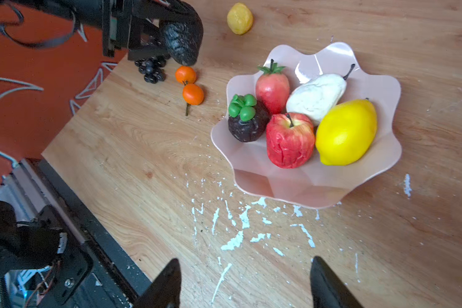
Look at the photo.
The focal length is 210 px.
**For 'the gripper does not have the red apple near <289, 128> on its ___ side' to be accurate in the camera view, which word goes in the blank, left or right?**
Left

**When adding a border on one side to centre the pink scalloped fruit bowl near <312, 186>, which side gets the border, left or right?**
Right

